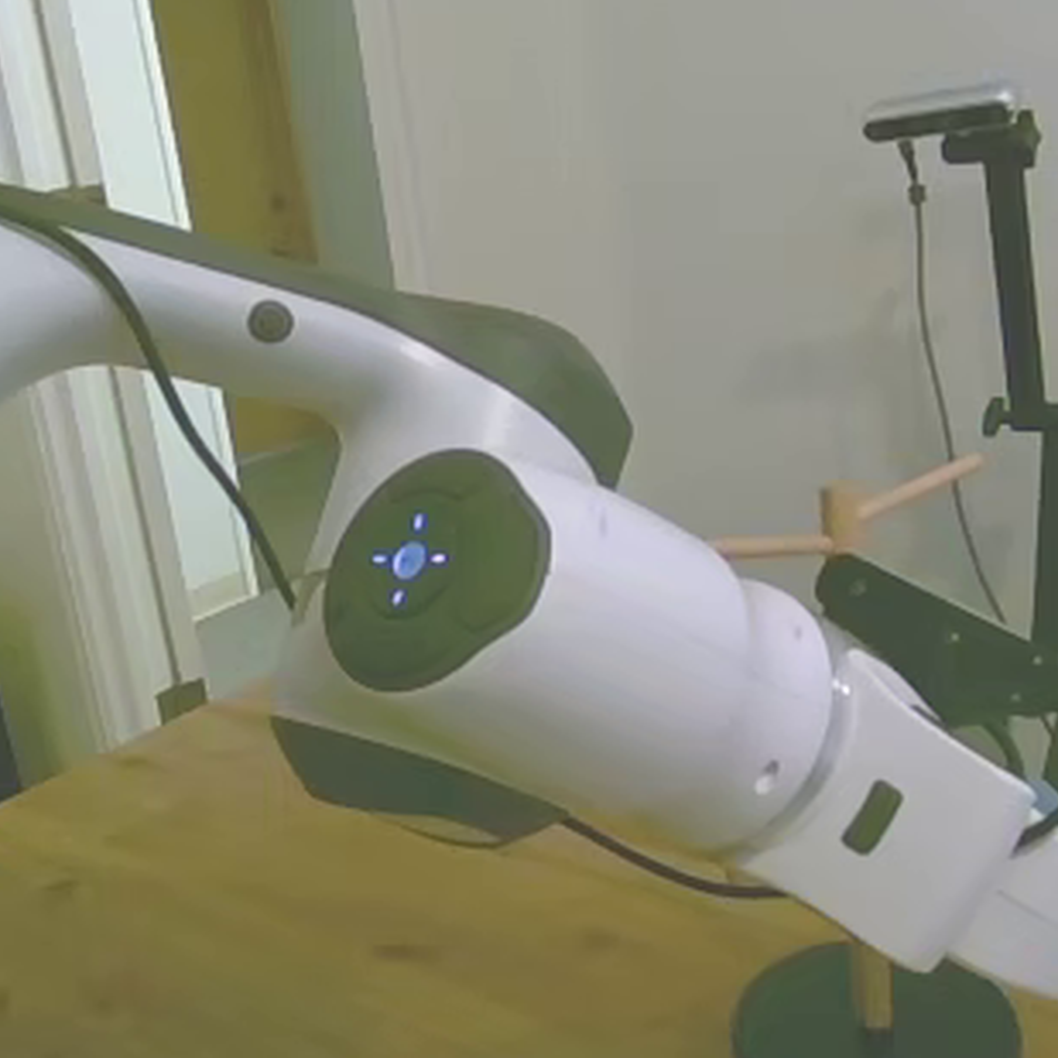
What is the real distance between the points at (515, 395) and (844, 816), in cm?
16.9
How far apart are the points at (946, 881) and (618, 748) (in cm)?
10.3
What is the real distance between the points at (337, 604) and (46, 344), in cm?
12.3
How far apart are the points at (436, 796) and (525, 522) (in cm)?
10.1
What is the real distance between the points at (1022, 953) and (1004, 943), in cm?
0.6
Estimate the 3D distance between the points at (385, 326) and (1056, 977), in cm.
28.7
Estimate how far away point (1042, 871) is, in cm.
38.1
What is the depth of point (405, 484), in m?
0.362
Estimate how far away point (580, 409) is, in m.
0.454
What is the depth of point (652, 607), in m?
0.347
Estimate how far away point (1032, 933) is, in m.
0.381
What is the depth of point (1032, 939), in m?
0.382
